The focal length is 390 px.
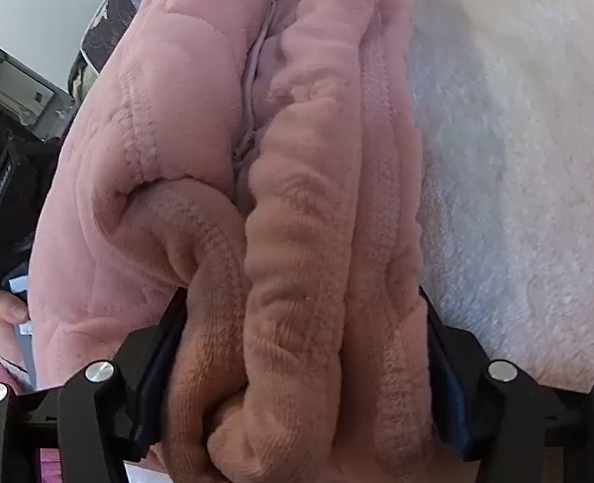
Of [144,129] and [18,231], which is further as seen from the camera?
[18,231]

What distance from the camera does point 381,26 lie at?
4.10 inches

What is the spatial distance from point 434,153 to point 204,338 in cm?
11.1

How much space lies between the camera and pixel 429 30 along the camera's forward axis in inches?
6.76

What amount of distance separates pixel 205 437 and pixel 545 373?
8.7 centimetres

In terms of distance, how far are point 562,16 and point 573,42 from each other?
0.053 feet

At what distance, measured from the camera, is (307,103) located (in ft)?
0.288

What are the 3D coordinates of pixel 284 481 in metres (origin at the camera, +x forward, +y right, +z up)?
(0.073, -0.003, -0.051)

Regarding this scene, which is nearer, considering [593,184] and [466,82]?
[593,184]

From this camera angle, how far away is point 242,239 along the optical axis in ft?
0.296

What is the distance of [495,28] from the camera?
136 mm

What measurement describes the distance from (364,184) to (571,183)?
0.067m

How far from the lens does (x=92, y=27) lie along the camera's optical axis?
1272 mm

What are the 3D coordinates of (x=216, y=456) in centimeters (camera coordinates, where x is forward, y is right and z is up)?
(7.8, -1.8, -4.9)

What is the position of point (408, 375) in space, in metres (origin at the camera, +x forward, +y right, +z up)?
(0.079, 0.024, -0.029)

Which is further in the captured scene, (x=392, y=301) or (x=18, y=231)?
(x=18, y=231)

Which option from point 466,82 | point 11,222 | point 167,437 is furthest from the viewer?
point 11,222

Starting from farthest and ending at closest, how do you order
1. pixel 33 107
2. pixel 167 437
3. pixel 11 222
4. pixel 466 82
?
pixel 33 107 → pixel 11 222 → pixel 466 82 → pixel 167 437

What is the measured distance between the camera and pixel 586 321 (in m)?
0.081

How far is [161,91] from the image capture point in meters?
0.088

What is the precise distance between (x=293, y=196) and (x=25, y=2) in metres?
2.056

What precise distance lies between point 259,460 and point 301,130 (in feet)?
0.236

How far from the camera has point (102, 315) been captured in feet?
0.366
